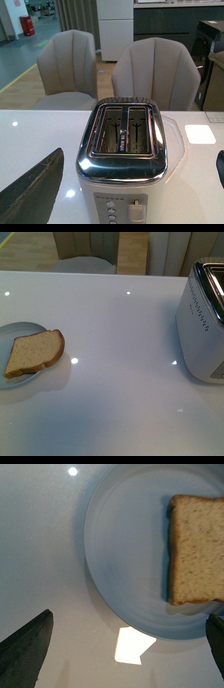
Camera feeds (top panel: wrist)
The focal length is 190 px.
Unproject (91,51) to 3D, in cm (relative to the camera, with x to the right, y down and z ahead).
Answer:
(-14.3, -43.1, 134.0)

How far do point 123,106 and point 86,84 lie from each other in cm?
108.8

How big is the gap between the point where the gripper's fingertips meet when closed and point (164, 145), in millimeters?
237

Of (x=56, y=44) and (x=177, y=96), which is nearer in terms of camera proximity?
(x=177, y=96)

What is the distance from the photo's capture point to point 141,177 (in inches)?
10.52

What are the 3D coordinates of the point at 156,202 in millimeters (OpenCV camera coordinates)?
(73, 148, 297)

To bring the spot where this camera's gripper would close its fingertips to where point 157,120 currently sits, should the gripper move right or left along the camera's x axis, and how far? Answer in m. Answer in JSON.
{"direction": "right", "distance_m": 0.082}

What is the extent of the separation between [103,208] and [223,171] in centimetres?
25.9

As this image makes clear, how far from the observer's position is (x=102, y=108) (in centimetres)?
43.5

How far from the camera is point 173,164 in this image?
1.690 feet

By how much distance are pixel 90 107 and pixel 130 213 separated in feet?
3.53

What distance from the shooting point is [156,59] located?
107.7cm

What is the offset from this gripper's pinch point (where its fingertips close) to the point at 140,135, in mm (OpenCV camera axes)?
(57, 36, 368)

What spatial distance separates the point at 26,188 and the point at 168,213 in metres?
0.42

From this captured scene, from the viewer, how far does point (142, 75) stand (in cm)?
110.4

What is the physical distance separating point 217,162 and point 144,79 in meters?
1.05

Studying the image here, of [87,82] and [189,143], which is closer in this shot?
[189,143]

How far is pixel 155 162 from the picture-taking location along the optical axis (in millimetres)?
285

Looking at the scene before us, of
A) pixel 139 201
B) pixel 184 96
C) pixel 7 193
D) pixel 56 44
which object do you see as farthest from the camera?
pixel 56 44

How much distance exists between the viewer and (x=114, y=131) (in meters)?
0.46

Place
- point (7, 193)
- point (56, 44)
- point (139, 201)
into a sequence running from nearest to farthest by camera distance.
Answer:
point (7, 193), point (139, 201), point (56, 44)

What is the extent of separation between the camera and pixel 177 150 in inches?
22.02

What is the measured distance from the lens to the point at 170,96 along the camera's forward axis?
113.0 cm

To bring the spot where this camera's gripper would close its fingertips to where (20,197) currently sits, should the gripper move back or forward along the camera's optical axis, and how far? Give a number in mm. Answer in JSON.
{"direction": "back", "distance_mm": 32}

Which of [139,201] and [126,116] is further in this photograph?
[126,116]

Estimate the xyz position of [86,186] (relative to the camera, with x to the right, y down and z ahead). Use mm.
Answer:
(-40, 114, 287)

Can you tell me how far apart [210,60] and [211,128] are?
1.36m
